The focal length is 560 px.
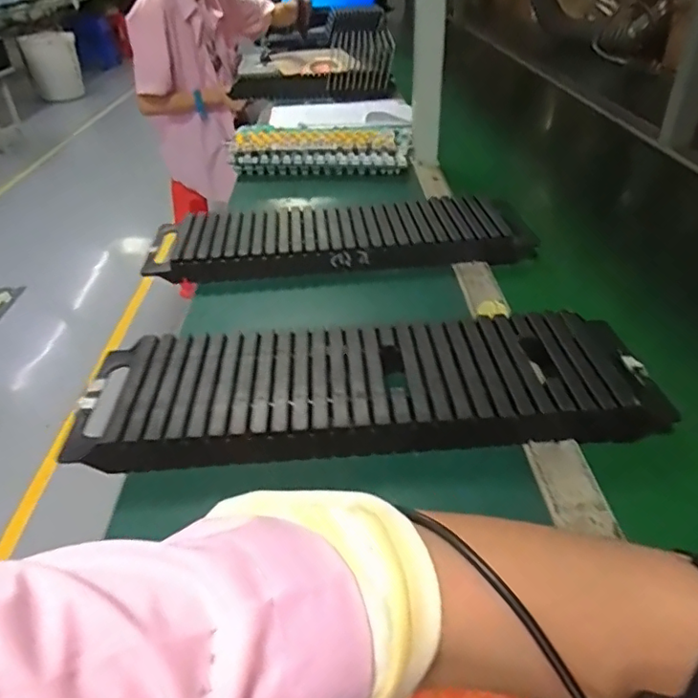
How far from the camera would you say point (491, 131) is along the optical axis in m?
2.33

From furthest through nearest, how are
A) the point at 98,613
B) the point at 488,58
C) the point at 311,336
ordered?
1. the point at 488,58
2. the point at 311,336
3. the point at 98,613

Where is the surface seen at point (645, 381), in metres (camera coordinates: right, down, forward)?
(0.242, 0.027, 0.454)

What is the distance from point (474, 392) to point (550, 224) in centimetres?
192.0

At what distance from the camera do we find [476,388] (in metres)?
0.44

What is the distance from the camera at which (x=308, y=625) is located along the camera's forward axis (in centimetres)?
14.9

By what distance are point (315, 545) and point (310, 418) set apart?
243 millimetres

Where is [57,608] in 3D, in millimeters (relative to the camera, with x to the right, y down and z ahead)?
(-68, 61, 130)

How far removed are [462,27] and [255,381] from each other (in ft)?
7.58

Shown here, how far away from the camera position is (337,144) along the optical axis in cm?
88.5

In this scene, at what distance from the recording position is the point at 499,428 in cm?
40.7

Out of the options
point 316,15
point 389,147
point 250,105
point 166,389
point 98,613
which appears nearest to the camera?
point 98,613

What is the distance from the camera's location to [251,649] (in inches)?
5.46

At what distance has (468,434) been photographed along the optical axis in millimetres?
411

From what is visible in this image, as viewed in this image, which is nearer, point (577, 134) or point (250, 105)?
point (250, 105)

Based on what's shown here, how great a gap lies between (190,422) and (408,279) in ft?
1.04

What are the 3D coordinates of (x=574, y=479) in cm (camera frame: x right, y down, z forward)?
(16.3, 9.4, 40.2)

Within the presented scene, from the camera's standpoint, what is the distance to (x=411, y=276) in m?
0.64

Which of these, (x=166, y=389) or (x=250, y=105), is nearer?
(x=166, y=389)

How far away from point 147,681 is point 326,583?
0.05 meters

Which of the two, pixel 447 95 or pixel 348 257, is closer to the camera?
pixel 348 257

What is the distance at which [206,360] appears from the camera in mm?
469

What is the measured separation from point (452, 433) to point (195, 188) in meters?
1.59
